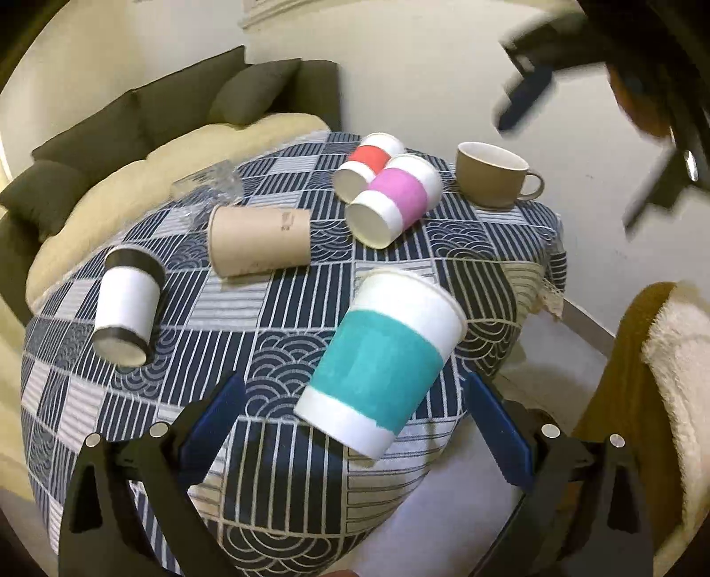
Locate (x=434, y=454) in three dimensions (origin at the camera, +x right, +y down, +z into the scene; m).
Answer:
(0.051, 0.103, 0.153)

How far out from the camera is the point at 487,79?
47.0 cm

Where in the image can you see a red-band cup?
(368, 162)

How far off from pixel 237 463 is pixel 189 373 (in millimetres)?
84

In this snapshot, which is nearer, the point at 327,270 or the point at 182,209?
the point at 327,270

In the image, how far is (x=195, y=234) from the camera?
30.5 centimetres

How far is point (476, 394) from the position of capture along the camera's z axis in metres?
0.098

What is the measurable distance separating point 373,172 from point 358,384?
250 millimetres

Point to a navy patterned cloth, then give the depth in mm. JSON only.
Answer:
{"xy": [275, 310], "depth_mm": 223}

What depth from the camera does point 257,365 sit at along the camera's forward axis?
0.622 ft

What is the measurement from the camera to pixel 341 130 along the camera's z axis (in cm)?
92.4

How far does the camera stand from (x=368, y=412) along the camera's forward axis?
117 mm

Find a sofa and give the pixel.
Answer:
[133, 133]

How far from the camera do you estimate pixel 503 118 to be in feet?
0.343

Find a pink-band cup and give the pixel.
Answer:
[395,195]

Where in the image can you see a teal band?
(377, 364)

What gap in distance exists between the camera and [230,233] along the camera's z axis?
0.206 meters

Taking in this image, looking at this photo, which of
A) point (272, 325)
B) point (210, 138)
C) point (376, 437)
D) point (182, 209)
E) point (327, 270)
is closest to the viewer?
point (376, 437)

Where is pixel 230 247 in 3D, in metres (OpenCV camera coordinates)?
(-0.105, -0.040, 0.208)

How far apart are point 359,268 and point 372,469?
17.1 cm

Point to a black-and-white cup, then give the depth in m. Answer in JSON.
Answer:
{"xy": [126, 306], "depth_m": 0.165}

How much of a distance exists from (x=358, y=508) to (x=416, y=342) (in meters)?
0.106

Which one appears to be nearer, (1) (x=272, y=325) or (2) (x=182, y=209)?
(1) (x=272, y=325)
